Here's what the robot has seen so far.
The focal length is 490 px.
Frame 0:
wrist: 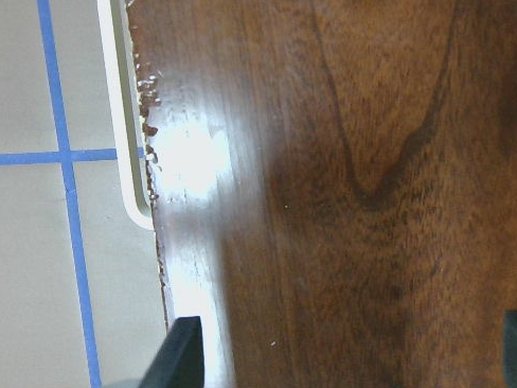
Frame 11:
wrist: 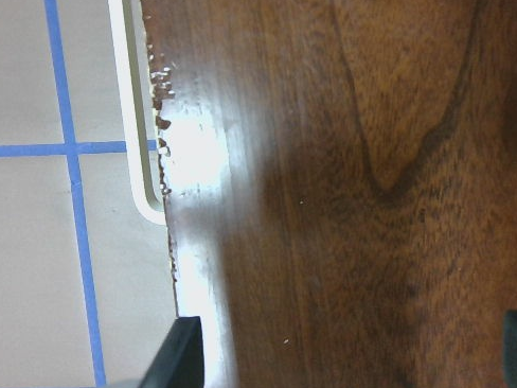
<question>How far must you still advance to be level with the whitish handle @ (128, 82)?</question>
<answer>Still 15.1 cm.</answer>
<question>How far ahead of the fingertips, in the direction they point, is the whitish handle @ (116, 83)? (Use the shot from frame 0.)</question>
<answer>Approx. 15.7 cm.</answer>
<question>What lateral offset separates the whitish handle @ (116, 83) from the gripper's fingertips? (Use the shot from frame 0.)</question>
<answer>About 13.5 cm left.</answer>
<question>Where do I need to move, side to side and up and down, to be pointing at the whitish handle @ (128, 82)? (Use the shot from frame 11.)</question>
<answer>Approximately 12.6 cm left and 8.1 cm up.</answer>
